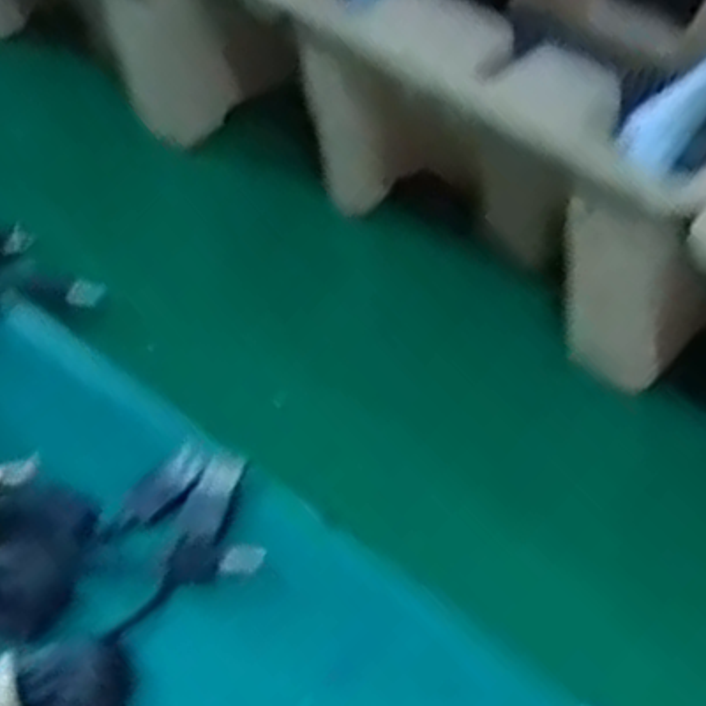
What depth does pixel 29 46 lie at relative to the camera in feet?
2.180

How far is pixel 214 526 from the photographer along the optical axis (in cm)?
43.0

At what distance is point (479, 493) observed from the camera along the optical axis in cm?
51.7

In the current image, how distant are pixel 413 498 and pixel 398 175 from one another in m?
0.131

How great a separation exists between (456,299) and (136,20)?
17.3 centimetres

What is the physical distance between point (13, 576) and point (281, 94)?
0.259 meters

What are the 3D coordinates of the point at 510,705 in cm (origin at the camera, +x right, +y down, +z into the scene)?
(5.0, 11.2, 42.7)

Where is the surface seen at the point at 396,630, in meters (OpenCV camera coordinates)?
(0.013, 0.088, 0.421)

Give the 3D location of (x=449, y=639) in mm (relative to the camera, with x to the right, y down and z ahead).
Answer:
(30, 91, 426)

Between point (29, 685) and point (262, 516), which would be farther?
point (262, 516)

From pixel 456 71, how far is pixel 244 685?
20.6 centimetres

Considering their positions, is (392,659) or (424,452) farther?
(424,452)

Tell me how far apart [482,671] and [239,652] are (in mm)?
78

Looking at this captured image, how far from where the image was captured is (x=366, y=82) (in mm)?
484

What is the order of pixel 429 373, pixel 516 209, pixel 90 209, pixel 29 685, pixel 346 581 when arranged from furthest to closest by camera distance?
pixel 90 209
pixel 429 373
pixel 516 209
pixel 346 581
pixel 29 685

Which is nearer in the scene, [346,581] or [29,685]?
[29,685]

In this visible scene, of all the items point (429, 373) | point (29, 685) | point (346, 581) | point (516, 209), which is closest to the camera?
point (29, 685)

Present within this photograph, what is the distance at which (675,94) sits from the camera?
0.420 metres

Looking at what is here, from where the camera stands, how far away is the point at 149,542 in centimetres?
43.1

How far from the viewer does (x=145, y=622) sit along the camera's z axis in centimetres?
41.1

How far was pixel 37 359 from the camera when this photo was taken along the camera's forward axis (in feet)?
1.730

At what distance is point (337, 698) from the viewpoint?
41.2 centimetres

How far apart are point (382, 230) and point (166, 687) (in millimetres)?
226
